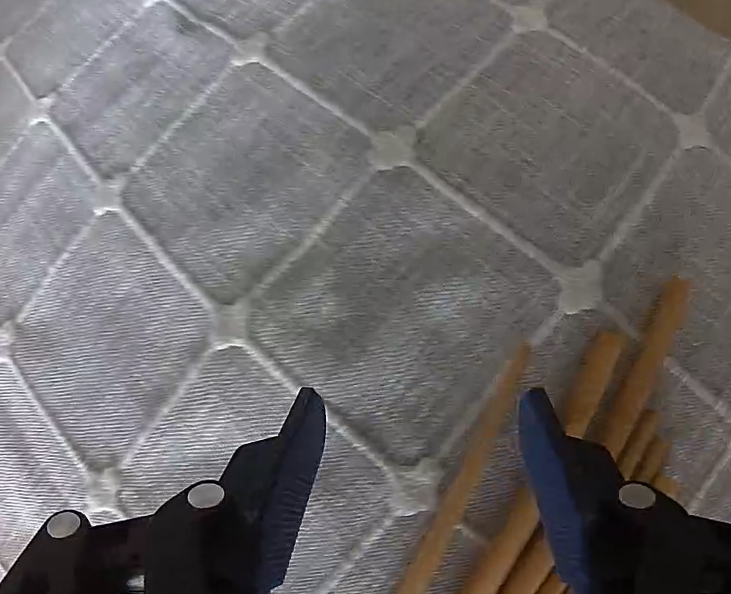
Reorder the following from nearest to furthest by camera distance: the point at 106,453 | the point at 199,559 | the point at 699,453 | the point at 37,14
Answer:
the point at 199,559 < the point at 699,453 < the point at 106,453 < the point at 37,14

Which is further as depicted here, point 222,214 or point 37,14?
point 37,14

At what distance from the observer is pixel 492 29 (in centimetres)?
15.3

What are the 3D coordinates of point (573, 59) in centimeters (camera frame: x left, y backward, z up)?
(-7.0, -14.6, 8.2)

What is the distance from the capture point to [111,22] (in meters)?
0.18

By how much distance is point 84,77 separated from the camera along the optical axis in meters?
0.17

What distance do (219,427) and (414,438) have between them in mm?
56

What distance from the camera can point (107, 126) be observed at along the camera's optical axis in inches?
6.47

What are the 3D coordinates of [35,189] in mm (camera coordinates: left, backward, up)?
(133, -163, 41)

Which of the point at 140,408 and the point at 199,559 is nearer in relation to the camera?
the point at 199,559

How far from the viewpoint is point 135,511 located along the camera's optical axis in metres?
0.13

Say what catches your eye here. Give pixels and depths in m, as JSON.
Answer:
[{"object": "grey quilted tablecloth", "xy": [346, 139], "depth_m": 0.150}]

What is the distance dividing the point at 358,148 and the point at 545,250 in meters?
0.07

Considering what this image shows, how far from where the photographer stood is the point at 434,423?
5.12 inches

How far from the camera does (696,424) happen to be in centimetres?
11.7

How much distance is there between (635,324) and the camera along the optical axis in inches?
4.99

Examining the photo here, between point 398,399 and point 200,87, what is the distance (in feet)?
0.42

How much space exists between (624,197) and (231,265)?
12.2cm
